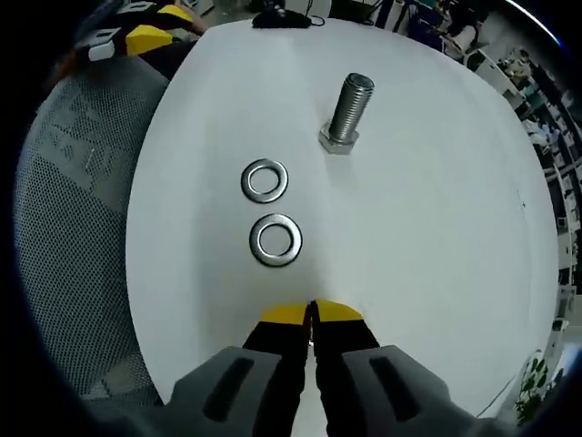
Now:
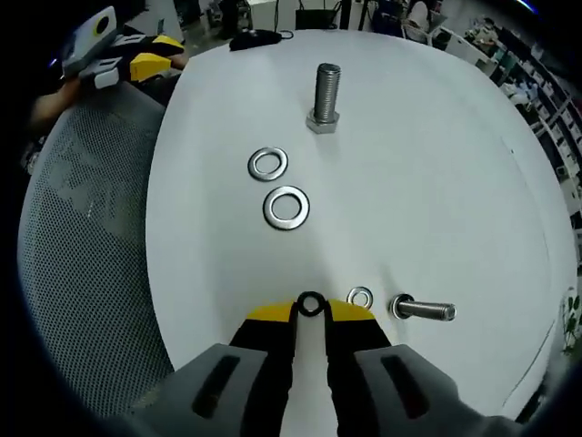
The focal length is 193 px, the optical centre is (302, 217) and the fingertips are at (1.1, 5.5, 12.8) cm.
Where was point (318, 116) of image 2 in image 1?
[334, 134]
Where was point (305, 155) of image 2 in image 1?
[310, 176]
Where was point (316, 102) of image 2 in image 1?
[335, 115]
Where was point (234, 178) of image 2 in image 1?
[224, 191]
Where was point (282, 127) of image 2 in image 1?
[290, 140]
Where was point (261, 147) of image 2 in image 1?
[260, 157]
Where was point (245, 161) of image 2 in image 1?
[240, 172]
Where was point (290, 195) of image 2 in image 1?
[283, 226]
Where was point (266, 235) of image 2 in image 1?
[250, 267]
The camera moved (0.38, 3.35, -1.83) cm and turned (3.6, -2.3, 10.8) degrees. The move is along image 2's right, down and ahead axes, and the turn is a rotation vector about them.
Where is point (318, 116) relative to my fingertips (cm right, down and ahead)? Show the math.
Match in image 1: (334, 134)
Lens distortion: too large to triangulate
Depth by eye ≈ 16.0 cm
Right of the camera ≈ 1.5 cm
Down from the camera ≈ -9.3 cm
From the fingertips = (right, down, depth) - fingertips = (1.5, -9.3, 16.0) - (1.1, 5.5, 12.8) = (0.4, -14.8, 3.2) cm
Between the fingers? no
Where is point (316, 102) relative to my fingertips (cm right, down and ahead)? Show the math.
Match in image 1: (335, 115)
Lens distortion: too large to triangulate
Depth by eye ≈ 14.9 cm
Right of the camera ≈ 1.2 cm
Down from the camera ≈ -10.2 cm
From the fingertips = (right, down, depth) - fingertips = (1.2, -10.2, 14.9) - (1.1, 5.5, 12.8) = (0.1, -15.7, 2.1) cm
Between the fingers? no
